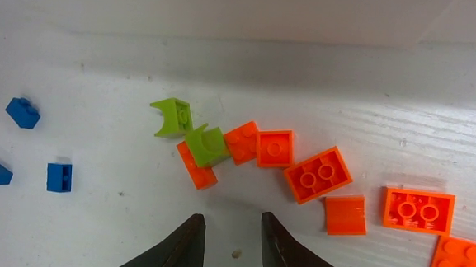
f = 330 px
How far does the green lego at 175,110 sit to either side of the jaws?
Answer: It comes to 26 mm to the left.
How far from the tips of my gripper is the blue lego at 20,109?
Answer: Looks like 139 mm.
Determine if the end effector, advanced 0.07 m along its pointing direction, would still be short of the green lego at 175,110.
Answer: No
